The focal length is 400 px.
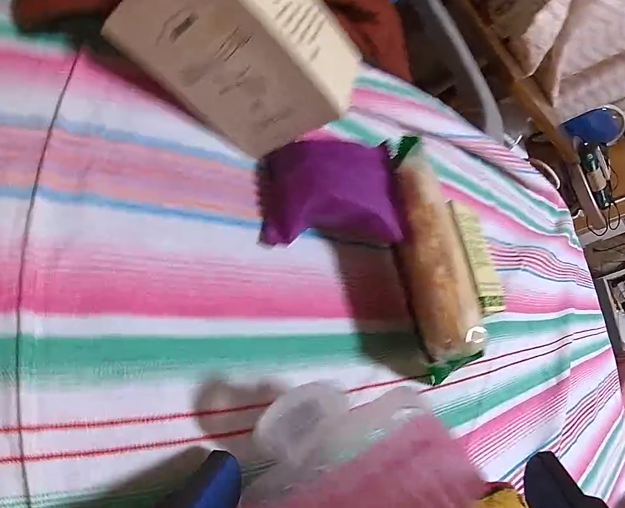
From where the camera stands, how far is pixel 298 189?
16.4 cm

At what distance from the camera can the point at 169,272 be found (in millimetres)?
130

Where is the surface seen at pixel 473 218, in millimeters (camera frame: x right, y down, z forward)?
(98, -25, 233)

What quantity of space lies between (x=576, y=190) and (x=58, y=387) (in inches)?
70.89

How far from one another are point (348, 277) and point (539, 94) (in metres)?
1.13

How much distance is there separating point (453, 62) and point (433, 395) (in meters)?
0.63

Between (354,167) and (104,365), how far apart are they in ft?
0.40

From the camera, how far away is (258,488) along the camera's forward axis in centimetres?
10.2

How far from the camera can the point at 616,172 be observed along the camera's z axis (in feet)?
5.23

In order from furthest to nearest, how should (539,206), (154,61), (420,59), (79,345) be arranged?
(420,59), (539,206), (154,61), (79,345)

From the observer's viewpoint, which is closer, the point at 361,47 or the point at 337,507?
the point at 337,507

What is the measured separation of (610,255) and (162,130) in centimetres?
287.0

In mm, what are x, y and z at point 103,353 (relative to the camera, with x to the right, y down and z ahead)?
(-63, 25, 105)

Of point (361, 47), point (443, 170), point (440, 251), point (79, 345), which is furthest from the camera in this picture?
point (443, 170)

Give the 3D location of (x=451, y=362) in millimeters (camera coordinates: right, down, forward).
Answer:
(64, 50, 172)

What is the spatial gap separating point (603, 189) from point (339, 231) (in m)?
1.70

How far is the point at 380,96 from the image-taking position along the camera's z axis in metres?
0.27

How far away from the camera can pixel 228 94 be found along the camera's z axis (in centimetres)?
15.1

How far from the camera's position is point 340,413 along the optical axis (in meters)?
0.11

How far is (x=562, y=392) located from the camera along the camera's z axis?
30.1cm

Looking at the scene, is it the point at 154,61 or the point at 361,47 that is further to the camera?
the point at 361,47

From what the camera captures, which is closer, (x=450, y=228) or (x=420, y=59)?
(x=450, y=228)

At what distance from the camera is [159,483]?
96mm
